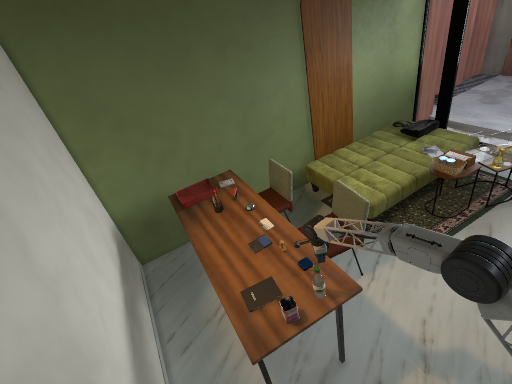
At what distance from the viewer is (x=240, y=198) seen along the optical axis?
247.0 centimetres

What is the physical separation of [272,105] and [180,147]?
1093 mm

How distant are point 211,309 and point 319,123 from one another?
241.9 centimetres

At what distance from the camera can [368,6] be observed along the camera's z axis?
308.5 cm

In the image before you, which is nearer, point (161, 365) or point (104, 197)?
point (161, 365)

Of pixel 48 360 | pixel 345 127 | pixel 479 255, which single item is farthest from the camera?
pixel 345 127

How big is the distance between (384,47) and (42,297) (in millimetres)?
4009

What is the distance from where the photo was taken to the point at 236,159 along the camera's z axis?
3.114 m

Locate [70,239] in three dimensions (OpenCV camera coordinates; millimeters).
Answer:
(-1010, 259, 1516)

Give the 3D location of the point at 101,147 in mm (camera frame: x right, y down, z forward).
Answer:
(-1350, -389, 2433)

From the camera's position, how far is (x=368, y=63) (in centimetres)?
341.6

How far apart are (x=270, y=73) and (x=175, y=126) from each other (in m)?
1.118

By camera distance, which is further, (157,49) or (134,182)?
(134,182)

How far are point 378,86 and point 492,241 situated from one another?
3.482 m

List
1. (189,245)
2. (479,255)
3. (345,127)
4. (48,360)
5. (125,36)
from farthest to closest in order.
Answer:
(345,127)
(189,245)
(125,36)
(48,360)
(479,255)

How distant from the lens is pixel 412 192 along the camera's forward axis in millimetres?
2921

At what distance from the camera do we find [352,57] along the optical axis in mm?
3269

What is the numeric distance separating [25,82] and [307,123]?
266.0cm

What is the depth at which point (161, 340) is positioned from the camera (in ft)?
7.625

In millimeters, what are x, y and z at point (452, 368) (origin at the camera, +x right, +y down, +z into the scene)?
(1243, 1117, 1762)

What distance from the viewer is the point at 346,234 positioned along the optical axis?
1.033 metres

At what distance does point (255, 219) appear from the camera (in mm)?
2186

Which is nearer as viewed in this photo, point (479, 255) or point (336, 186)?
point (479, 255)
